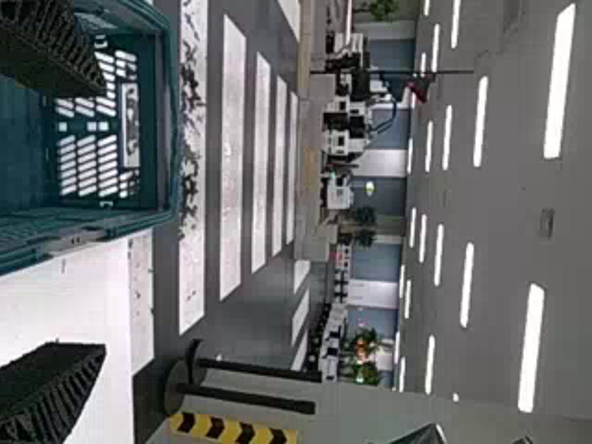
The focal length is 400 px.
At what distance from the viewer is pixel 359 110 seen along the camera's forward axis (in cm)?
980.6

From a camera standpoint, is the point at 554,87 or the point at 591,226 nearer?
the point at 591,226

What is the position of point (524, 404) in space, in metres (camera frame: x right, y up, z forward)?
(2.105, -1.695, 3.913)

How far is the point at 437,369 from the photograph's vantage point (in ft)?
25.519

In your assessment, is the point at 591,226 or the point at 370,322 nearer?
the point at 591,226

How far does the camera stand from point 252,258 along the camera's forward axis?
165.08 inches

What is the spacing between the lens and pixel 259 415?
2535 millimetres

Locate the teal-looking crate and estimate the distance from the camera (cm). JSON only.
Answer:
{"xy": [52, 245], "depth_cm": 25.3}

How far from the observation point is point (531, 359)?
3.848 metres

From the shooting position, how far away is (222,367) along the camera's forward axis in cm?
278.0

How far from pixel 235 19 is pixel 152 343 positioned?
2.606 meters

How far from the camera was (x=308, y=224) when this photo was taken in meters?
7.212

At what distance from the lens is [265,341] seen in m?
5.039

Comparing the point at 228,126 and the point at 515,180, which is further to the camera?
the point at 515,180

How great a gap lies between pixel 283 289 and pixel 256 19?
3.720 meters

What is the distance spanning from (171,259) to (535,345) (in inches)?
132.08

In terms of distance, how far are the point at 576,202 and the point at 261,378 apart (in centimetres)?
281.2

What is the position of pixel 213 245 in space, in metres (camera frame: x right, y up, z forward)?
(-0.637, -0.177, 3.037)
